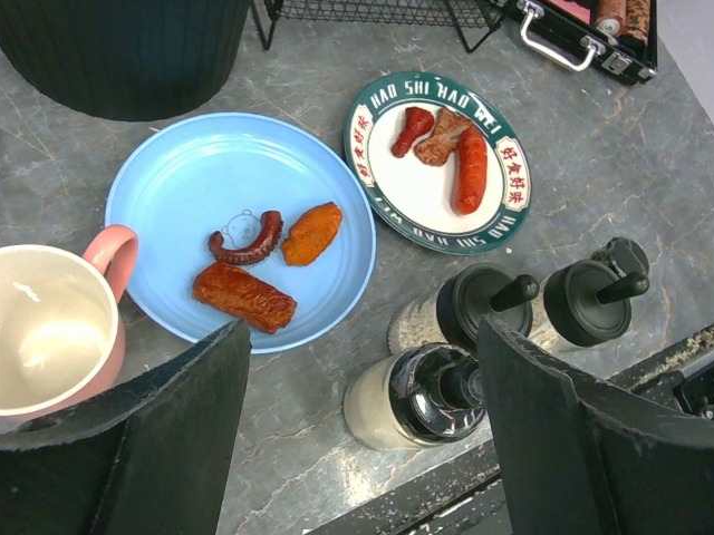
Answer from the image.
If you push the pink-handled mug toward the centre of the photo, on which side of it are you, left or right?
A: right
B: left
B
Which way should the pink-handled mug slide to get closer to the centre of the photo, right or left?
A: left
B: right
B
